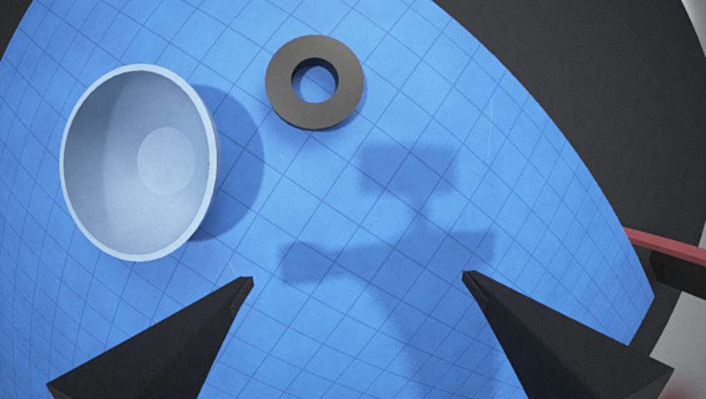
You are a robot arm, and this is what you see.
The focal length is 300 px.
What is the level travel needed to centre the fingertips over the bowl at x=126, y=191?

Roughly 5 inches.

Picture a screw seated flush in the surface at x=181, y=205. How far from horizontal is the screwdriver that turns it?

Roughly 41°.

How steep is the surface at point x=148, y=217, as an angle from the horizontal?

Roughly 53°.

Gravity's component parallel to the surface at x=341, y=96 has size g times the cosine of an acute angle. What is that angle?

Roughly 90°.

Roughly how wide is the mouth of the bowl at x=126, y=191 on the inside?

Roughly 4 inches.

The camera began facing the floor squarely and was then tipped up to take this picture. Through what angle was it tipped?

Roughly 13°.

